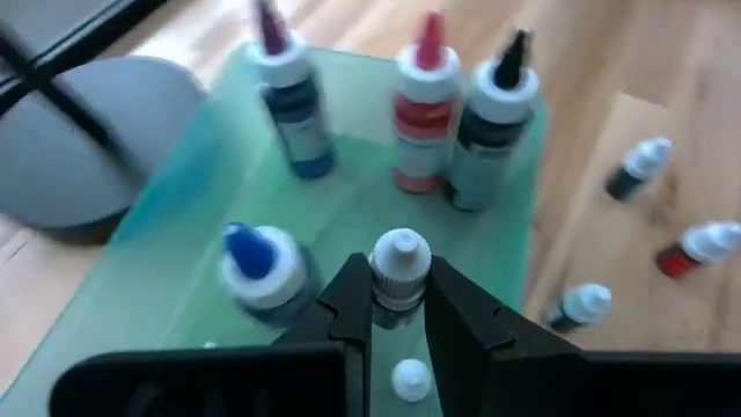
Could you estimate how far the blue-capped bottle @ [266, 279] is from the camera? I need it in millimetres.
156
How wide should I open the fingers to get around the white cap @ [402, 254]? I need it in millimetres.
14
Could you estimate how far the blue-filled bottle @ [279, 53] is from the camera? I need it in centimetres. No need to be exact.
18
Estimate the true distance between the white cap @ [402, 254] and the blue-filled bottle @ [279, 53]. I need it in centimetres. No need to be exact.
14
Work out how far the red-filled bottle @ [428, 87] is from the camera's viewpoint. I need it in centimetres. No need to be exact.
18
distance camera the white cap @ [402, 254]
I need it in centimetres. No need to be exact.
9
